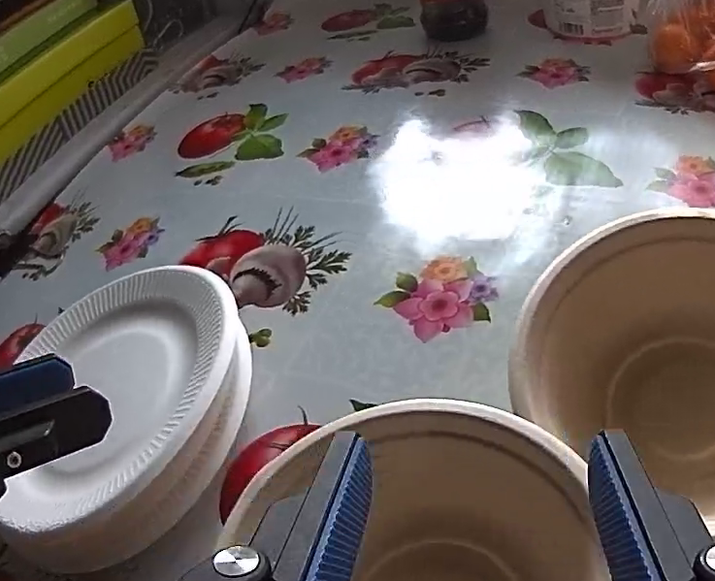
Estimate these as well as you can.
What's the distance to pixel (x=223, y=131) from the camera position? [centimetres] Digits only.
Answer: 50.1
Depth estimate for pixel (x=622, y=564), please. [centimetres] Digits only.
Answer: 8.1
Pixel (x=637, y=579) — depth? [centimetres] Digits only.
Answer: 7.3
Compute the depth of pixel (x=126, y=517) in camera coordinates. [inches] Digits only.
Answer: 8.7
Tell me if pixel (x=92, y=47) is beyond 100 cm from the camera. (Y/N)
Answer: N
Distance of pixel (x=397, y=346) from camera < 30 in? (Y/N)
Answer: Y
